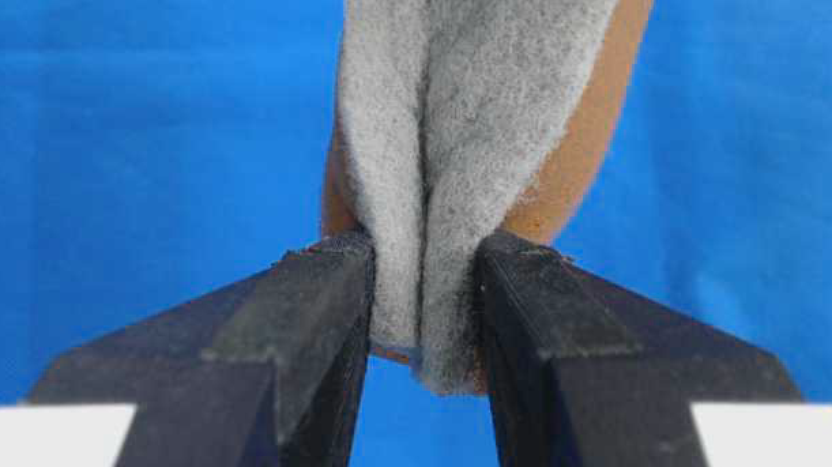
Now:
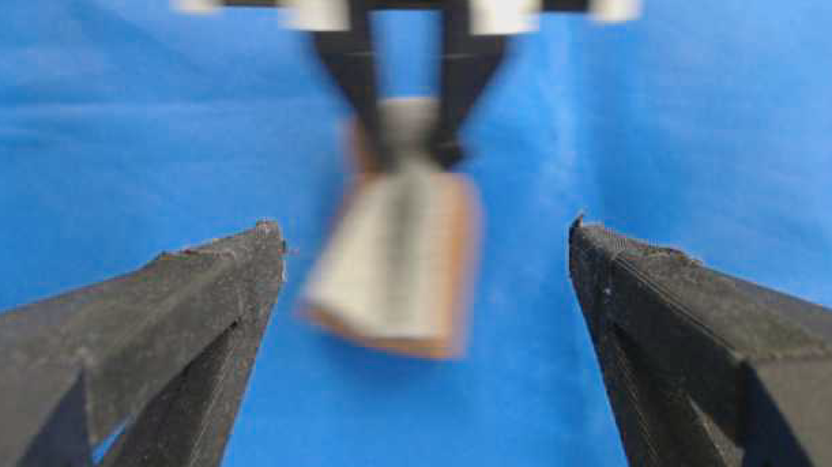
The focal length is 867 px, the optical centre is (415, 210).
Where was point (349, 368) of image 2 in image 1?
hidden
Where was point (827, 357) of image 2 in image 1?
on the gripper
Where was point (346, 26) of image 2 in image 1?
moved
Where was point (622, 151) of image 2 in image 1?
[689, 124]
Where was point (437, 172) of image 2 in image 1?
moved
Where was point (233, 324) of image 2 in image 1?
on the gripper
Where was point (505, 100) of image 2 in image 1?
hidden
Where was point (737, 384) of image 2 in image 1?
on the gripper
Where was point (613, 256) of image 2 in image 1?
on the gripper
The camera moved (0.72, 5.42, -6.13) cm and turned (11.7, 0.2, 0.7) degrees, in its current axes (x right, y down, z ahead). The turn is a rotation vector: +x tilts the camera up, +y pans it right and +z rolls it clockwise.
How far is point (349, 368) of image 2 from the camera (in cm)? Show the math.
Same point in image 1: hidden, so can't triangulate
Estimated depth ≈ 32.8 cm
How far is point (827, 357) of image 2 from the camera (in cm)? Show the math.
Same point in image 1: it moves with the camera, so can't triangulate
Estimated depth ≈ 9.3 cm
